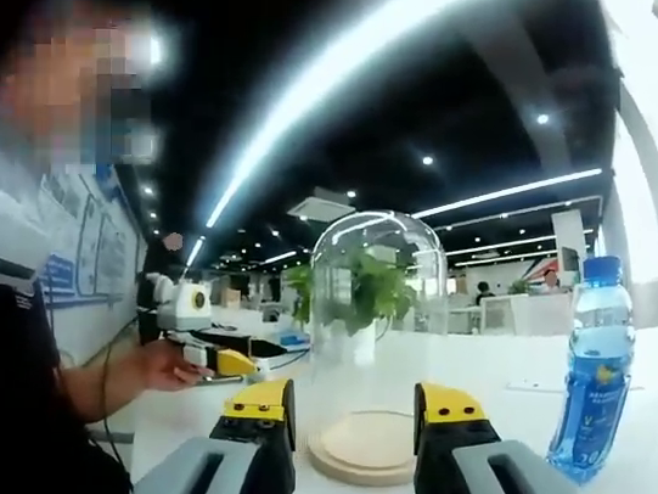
Q: What is the distance between the spot at 225,365 and the spot at 391,133, measured point to point?
[A] 2.1 m
[B] 3.0 m
[C] 1.5 m
A: B
Q: From the camera's point of view, is the spot at 225,365 or the spot at 391,133 farther away?
[A] the spot at 225,365
[B] the spot at 391,133
A: B
Q: depth check: the spot at 135,226 vs the spot at 494,343, which is farther
[A] the spot at 494,343
[B] the spot at 135,226
A: B
